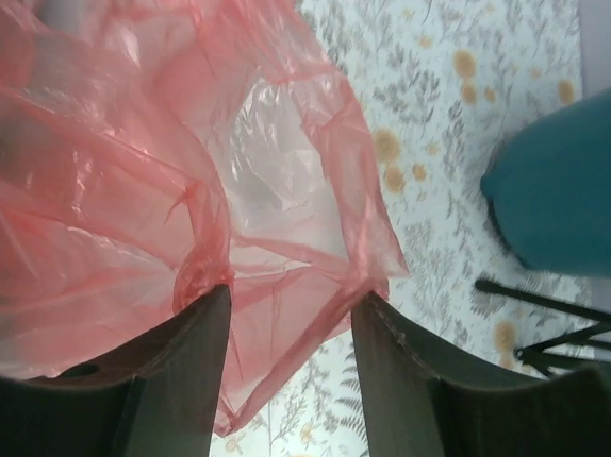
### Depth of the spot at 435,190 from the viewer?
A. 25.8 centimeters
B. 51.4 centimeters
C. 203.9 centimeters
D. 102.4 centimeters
B. 51.4 centimeters

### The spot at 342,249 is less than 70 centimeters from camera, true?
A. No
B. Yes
B. Yes

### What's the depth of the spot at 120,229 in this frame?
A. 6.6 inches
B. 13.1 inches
B. 13.1 inches

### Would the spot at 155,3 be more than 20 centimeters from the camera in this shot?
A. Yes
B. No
A. Yes

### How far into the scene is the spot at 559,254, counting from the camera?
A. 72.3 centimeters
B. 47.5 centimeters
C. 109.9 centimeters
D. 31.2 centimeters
B. 47.5 centimeters

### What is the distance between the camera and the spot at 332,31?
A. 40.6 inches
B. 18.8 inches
B. 18.8 inches

